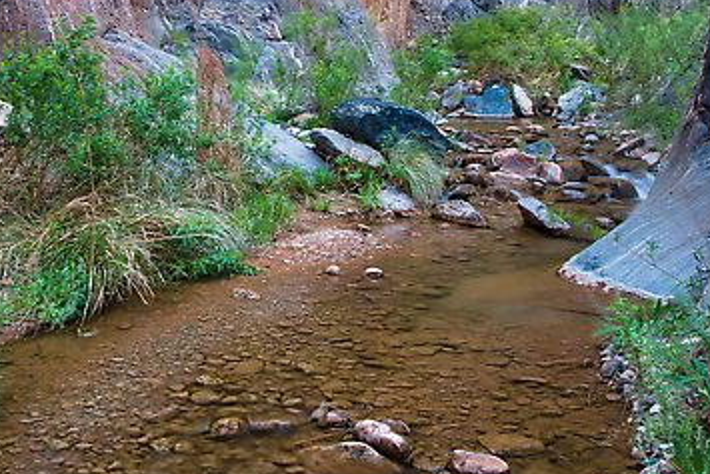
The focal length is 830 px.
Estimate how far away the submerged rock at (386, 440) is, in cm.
339.1
